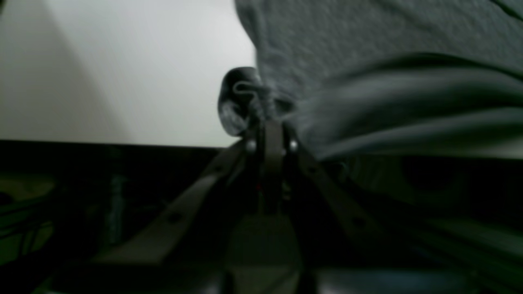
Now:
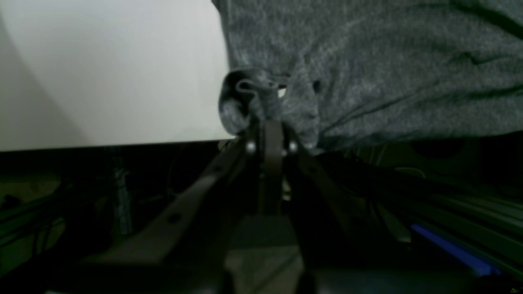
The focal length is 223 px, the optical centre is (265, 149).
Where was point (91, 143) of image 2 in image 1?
[129, 142]
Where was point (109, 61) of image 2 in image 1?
[155, 75]
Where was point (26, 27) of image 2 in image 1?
[89, 40]
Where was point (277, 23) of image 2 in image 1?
[297, 58]
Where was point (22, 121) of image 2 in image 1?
[71, 117]
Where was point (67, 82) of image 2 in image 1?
[117, 88]
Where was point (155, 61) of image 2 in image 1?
[194, 78]
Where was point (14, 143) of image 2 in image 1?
[60, 135]
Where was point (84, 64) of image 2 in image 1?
[134, 75]
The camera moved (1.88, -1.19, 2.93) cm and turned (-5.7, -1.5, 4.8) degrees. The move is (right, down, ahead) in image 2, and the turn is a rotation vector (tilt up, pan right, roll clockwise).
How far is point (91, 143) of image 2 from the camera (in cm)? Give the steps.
Match in image 1: (129, 142)
Lens distortion: small
With the camera's turn undone = (129, 142) rotated by (5.7, 1.5, -4.8) degrees = (135, 131)
Disparity in x = 135 − 91 = 44 px
Pixels from centre = 135 − 265 = -130 px
Depth = (focal length × move right − pixels from centre × move ahead) ÷ disparity = (223 × 1.88 − (-130) × 2.93) ÷ 44 = (419.24 − (-380.9)) ÷ 44 = 800.14 ÷ 44 = 18.2 cm
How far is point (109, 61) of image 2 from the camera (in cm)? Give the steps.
Match in image 1: (155, 75)
Lens distortion: small
With the camera's turn undone = (155, 75) rotated by (5.7, 1.5, -4.8) degrees = (151, 60)
Disparity in x = 151 − 109 = 42 px
Pixels from centre = 151 − 265 = -114 px
Depth = (focal length × move right − pixels from centre × move ahead) ÷ disparity = (223 × 1.88 − (-114) × 2.93) ÷ 42 = (419.24 − (-334.02)) ÷ 42 = 753.26 ÷ 42 = 17.9 cm
